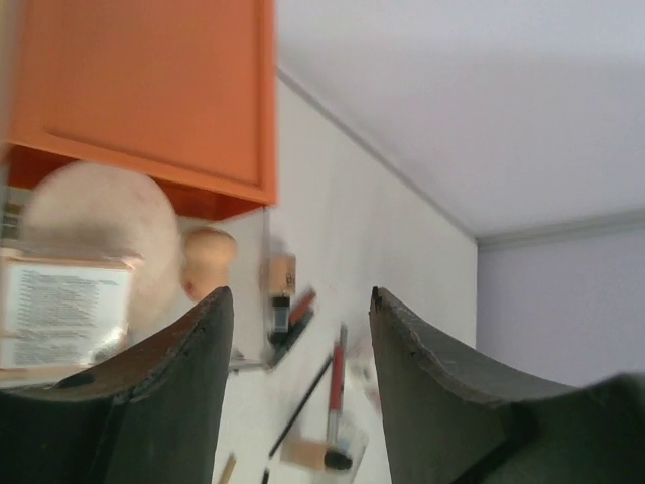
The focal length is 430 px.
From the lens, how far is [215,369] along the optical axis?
0.113 meters

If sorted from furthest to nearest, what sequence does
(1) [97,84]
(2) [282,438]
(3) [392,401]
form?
1. (2) [282,438]
2. (1) [97,84]
3. (3) [392,401]

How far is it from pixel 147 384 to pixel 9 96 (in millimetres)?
194

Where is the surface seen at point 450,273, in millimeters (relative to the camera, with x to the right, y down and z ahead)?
(280, 70, 959)

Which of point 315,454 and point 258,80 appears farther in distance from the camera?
point 315,454

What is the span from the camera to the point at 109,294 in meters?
0.238

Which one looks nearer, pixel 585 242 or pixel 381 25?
pixel 381 25

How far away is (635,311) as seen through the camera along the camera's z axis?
862mm

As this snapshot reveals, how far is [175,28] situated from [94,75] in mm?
70

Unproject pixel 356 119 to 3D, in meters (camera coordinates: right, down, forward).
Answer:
(0.058, -0.212, 0.754)

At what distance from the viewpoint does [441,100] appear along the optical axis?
68.9 centimetres

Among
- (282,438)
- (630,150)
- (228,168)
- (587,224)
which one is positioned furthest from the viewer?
(587,224)

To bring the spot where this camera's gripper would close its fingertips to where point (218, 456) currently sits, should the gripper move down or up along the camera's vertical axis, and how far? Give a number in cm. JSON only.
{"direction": "down", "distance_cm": 22.3}

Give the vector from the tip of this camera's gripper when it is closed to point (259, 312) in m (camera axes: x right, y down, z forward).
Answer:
(-0.074, 0.072, 0.407)

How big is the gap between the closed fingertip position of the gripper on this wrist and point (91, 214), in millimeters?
163

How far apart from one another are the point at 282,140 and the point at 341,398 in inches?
15.27

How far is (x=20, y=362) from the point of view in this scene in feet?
0.722

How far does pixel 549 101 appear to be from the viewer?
66.7 centimetres

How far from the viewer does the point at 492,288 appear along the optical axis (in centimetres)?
106.6

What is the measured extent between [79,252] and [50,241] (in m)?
0.016

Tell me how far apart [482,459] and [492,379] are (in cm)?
1.6

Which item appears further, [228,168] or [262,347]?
[262,347]

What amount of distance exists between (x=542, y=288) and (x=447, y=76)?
1.911 feet

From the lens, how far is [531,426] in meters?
0.048

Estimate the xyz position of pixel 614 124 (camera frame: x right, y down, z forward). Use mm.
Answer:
(457, -184, 693)

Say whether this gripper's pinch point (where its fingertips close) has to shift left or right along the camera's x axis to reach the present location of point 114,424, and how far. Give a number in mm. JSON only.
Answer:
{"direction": "left", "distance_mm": 19}

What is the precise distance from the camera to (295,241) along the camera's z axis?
0.624 meters
